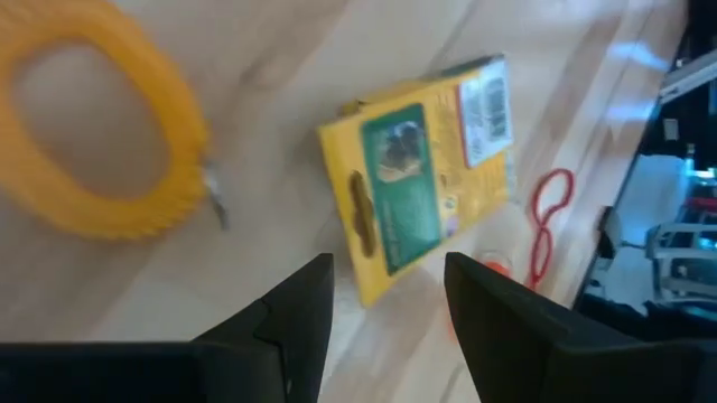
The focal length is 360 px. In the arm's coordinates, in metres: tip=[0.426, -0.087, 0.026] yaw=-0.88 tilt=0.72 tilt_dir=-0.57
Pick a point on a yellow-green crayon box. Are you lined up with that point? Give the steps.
Yellow-green crayon box: pixel (420, 196)
Spot straight below the gripper: (350, 253)
Offset right in the picture ≈ 0.036 m
Offset up in the picture ≈ 0.017 m
Picture right, in the arm's axes = (cos(yaw), sin(yaw)) = (cos(-0.88), sin(-0.88)) = (0.637, -0.771)
Picture up, in the arm's axes = (-sin(yaw), cos(yaw)) = (0.771, 0.637)
Move = offset right × picture right + offset up × picture up = 0.036 × (0.637, -0.771) + 0.017 × (0.771, 0.637) = (0.036, -0.017) m
Target = tip + move = (0.426, -0.087) + (0.036, -0.017) = (0.462, -0.104) m
Length of the move = √(0.036² + (-0.017)²) = 0.040 m
Lined up (within 0.02 m)? 0.040 ≥ 0.02, so no
